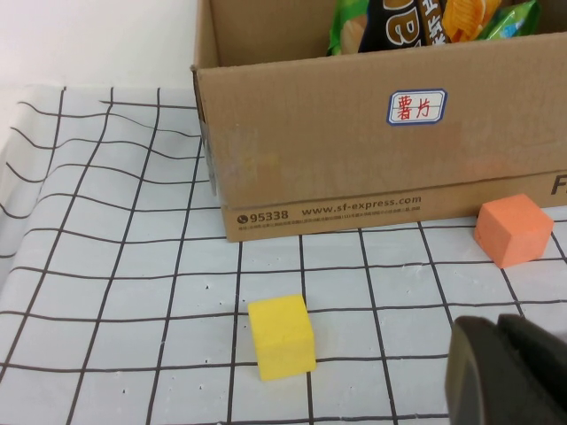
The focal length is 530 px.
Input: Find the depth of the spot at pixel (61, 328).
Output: 38.1cm
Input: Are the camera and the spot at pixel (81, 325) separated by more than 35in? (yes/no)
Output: No
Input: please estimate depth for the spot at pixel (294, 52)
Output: 54.1cm
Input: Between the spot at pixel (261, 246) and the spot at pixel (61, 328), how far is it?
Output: 15.8cm
